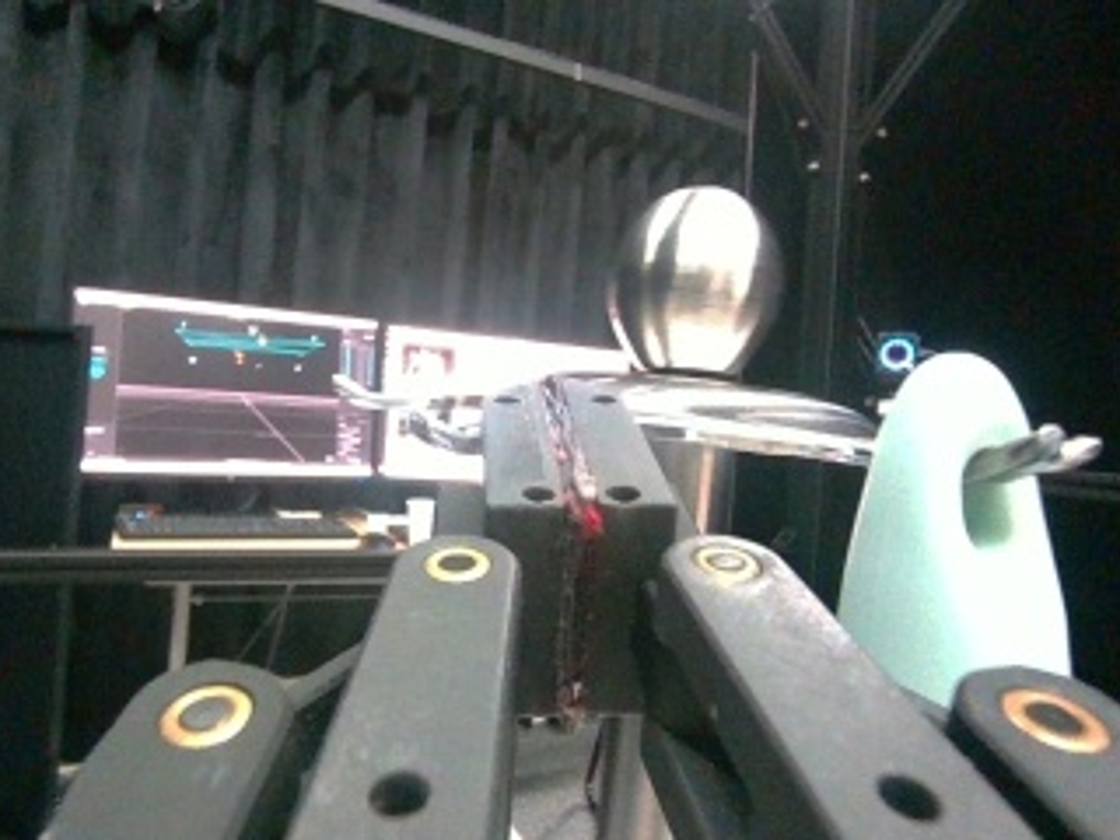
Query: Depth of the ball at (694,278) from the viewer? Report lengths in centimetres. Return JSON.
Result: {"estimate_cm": 13.7}
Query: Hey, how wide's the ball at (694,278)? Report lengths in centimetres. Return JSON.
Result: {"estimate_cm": 2.9}
